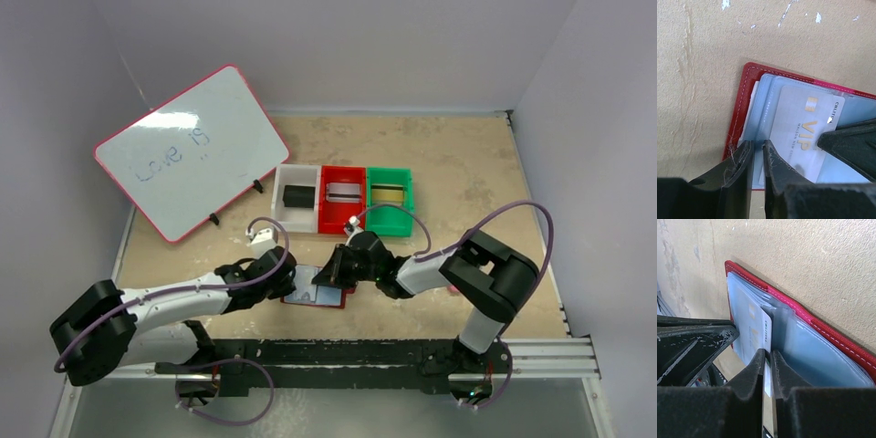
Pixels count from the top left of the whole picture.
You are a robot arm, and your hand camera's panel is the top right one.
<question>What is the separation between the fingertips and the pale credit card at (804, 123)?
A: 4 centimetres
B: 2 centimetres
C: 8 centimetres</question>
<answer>A: 4 centimetres</answer>
